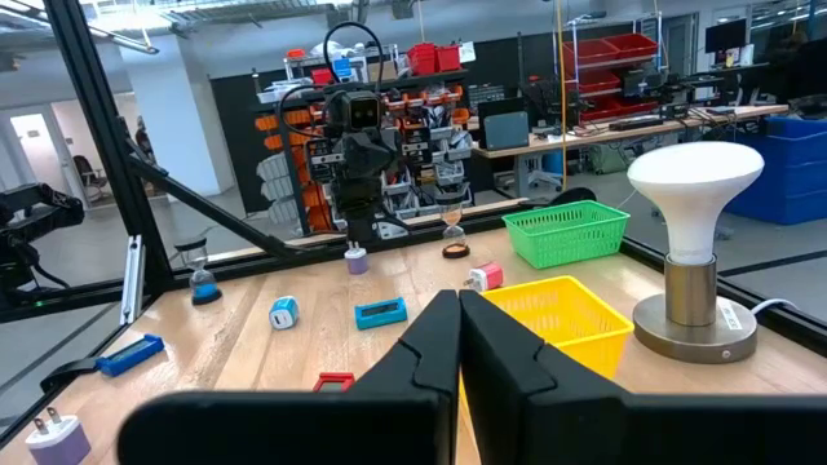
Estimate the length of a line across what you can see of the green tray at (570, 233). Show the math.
True size ~ 16.0 cm
Edge pixels: (511, 244), (626, 222)
Apparent size = sqrt((626 - 511)**2 + (244 - 222)**2) = 117 px
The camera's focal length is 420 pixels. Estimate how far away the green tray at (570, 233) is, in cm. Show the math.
Depth = focal length * true size / apparent size = 420 * 16.0 / 117 = 57.4 cm
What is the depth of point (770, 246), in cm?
236.3
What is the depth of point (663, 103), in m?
2.741
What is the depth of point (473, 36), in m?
3.963
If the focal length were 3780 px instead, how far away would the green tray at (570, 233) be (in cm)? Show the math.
Depth = focal length * true size / apparent size = 3780 * 16.0 / 117 = 516.9 cm
